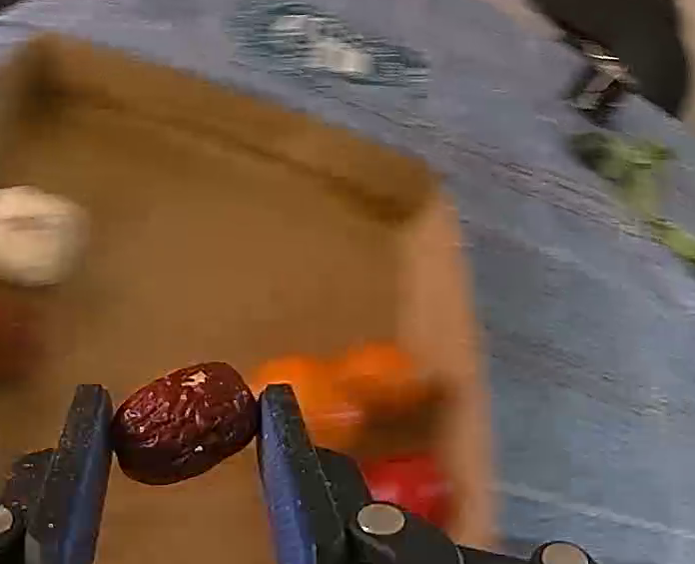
Prompt: Give me the range from the camera to the wrinkled red date at <185, 436>.
(1) 10.4 centimeters
(2) 3.3 centimeters
(3) 5.9 centimeters
(4) 1.9 centimeters
Response: (1)

Prompt: At what distance from the camera does the open cardboard box at <438, 269> appear?
(1) 160.7 centimeters
(2) 47.3 centimeters
(3) 25.6 centimeters
(4) 87.2 centimeters
Response: (3)

Prompt: What's the distance between the open cardboard box at <438, 269> and the wrinkled red date at <185, 436>?
(1) 32.0 centimeters
(2) 60.4 centimeters
(3) 17.0 centimeters
Response: (3)

